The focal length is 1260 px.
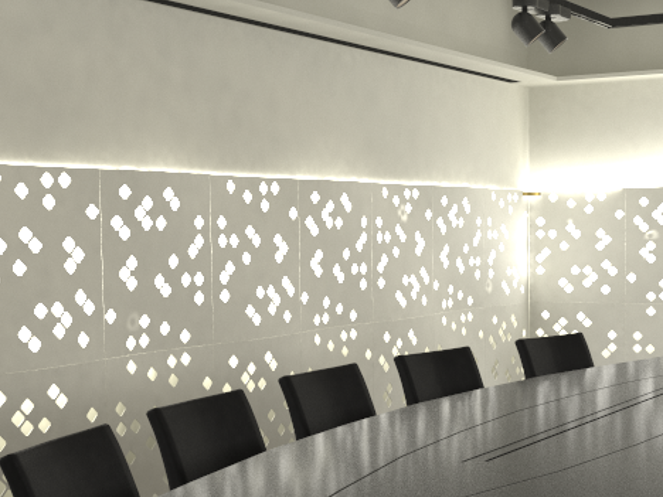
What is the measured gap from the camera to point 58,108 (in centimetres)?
429

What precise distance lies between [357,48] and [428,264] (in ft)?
3.79

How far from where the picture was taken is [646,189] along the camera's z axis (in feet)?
22.8

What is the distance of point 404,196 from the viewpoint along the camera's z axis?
616cm

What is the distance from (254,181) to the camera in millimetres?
5136

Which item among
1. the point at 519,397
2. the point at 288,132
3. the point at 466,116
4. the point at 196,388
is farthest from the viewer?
the point at 466,116

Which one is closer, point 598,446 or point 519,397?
point 598,446

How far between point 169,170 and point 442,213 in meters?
2.05

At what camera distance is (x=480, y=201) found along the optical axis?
6814 millimetres

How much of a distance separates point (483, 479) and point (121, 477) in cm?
83

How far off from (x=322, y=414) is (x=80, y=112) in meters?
1.36

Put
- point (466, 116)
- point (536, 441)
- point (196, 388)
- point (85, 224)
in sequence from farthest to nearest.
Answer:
point (466, 116) → point (196, 388) → point (85, 224) → point (536, 441)

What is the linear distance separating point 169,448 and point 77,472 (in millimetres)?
412

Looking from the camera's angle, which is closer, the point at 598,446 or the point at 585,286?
the point at 598,446

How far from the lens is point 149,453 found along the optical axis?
14.9 feet

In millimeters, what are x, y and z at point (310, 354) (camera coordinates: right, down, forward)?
(-88, 462, 5449)

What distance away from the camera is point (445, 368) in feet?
14.9

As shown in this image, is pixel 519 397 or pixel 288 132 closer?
pixel 519 397

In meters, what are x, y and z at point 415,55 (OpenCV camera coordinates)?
(0.41, -0.92, 6.10)

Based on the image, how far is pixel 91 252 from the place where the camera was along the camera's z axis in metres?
4.32

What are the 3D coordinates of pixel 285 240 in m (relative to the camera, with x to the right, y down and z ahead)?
(-0.19, -0.03, 5.28)

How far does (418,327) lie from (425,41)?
4.77 feet

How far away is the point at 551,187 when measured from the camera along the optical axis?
7.43 metres
